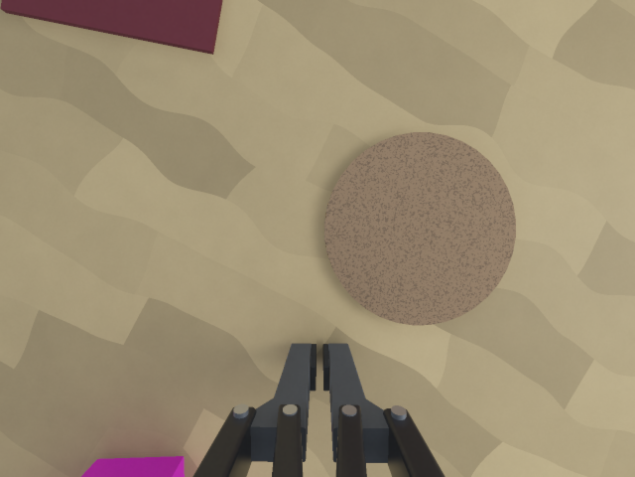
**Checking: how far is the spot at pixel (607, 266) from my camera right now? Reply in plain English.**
The spot at pixel (607, 266) appears at a camera distance of 14.3 cm.

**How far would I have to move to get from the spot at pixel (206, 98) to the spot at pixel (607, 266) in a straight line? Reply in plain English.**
From the spot at pixel (206, 98) to the spot at pixel (607, 266) it is 21.5 cm.

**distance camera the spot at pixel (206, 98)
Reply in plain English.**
Judging by eye, the spot at pixel (206, 98) is 13.6 cm from the camera.

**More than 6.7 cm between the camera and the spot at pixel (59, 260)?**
yes

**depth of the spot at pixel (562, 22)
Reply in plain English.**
The camera is separated from the spot at pixel (562, 22) by 13.9 cm.

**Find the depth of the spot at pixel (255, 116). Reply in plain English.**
In camera coordinates, the spot at pixel (255, 116) has a depth of 13.7 cm.

